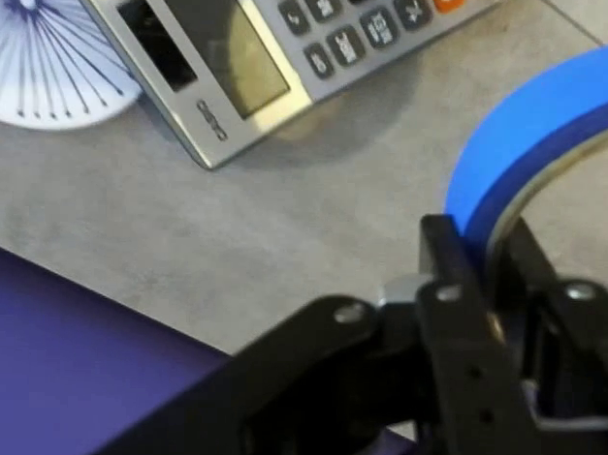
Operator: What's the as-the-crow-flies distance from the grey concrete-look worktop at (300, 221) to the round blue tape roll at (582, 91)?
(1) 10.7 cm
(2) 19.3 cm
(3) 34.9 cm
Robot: 2
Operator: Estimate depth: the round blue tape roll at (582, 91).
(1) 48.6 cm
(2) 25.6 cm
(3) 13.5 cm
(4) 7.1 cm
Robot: 3
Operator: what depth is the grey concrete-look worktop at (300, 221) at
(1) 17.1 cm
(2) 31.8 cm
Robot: 2
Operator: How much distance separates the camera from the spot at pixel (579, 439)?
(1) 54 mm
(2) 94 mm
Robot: 2
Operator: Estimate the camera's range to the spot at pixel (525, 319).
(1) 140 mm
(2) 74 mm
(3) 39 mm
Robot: 1
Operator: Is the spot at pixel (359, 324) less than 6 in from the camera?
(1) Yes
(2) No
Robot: 1
